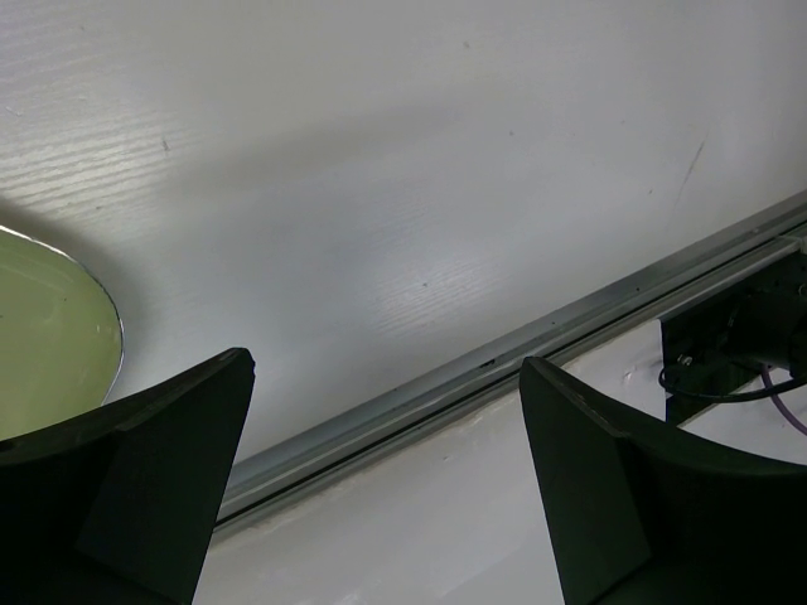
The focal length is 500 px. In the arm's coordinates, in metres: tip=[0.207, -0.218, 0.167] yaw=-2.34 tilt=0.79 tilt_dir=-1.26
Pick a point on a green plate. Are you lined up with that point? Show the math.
Green plate: at (59, 322)
Where the gripper would land if lowered vertically: (280, 284)
Offset right in the image ≈ -0.110 m
Offset up in the image ≈ -0.012 m
Image right, in the arm's axes = (cos(yaw), sin(yaw)) = (cos(-2.34), sin(-2.34)) = (-0.696, -0.718)
Image up, in the arm's axes = (-sin(yaw), cos(yaw)) = (0.718, -0.696)
Move = offset right * image right + offset up * image up = -0.110 * (-0.696, -0.718) + (-0.012) * (0.718, -0.696) = (0.068, 0.087) m
Goal = tip + move = (0.207, -0.218) + (0.068, 0.087) = (0.275, -0.131) m
Length of the move = sqrt(0.068^2 + 0.087^2) = 0.110 m
Lined up (within 0.02 m)? 0.110 >= 0.02, so no
